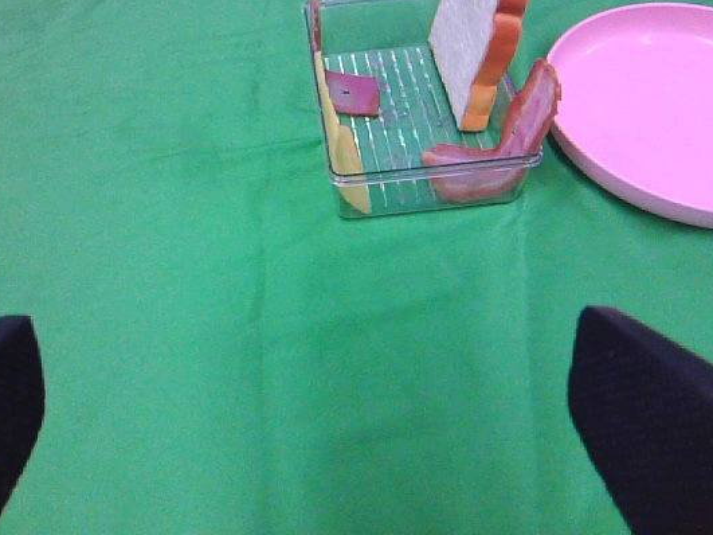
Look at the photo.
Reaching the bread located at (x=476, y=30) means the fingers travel 12.0 cm right, 1.0 cm up and 35.1 cm forward.
